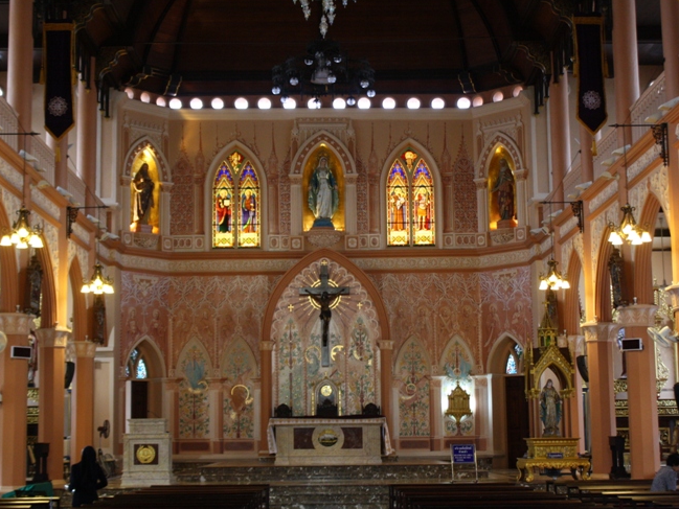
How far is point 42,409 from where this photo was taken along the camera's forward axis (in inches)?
945

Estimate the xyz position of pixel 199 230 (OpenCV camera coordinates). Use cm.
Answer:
(-424, -73, 3320)

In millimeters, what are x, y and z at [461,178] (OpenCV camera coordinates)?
(3704, -2313, 33439)

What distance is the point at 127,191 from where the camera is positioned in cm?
3203

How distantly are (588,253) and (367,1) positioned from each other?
11.7 m

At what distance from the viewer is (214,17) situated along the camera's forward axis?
33126 mm

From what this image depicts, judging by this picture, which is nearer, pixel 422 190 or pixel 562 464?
pixel 562 464

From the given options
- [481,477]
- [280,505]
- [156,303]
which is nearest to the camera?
[280,505]

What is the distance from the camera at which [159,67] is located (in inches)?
1310

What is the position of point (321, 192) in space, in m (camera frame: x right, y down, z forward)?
(-0.54, -1.86, 33.09)

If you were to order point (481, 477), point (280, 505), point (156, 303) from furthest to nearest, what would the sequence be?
point (156, 303) > point (481, 477) > point (280, 505)

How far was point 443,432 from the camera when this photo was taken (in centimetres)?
3199

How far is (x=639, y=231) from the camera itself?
18288 mm

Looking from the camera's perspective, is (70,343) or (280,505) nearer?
(280,505)

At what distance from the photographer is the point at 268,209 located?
33.3 metres

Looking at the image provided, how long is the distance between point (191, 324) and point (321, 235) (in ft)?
15.3

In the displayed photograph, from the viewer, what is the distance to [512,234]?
32309mm

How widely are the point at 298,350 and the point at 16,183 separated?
1232 centimetres

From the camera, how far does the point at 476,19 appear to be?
33.1m

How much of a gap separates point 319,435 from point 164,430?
4817 millimetres

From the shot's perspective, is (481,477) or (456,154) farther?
(456,154)

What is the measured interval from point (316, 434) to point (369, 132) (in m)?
9.92

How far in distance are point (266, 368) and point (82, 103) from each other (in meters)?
9.19
